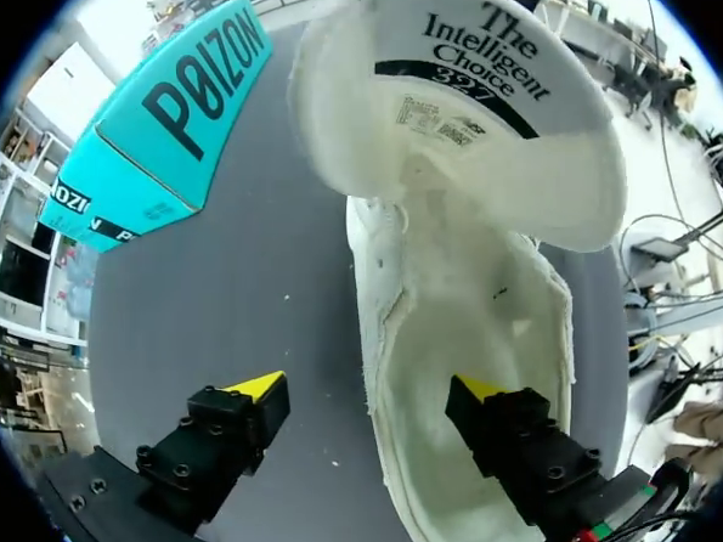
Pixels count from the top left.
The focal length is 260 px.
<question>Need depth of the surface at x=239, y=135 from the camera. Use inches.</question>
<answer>10.0 in.</answer>
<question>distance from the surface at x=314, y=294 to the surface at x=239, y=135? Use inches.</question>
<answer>8.9 in.</answer>
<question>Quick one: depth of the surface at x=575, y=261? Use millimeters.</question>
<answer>155 mm.</answer>
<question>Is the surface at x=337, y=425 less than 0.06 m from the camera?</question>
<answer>No.</answer>
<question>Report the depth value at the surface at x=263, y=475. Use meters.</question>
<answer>0.145 m.</answer>
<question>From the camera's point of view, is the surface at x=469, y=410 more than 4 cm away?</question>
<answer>Yes.</answer>
